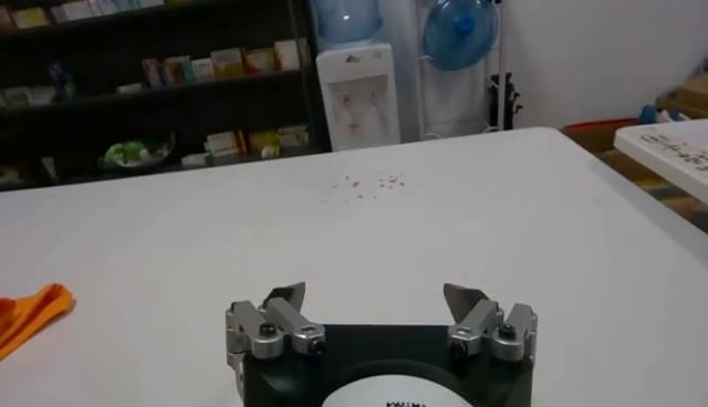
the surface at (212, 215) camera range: 51.9cm
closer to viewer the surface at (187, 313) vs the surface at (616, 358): the surface at (616, 358)
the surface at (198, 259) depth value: 42.5cm
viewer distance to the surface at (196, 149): 195.5cm
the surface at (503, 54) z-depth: 136.4cm
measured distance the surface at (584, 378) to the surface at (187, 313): 32.6cm
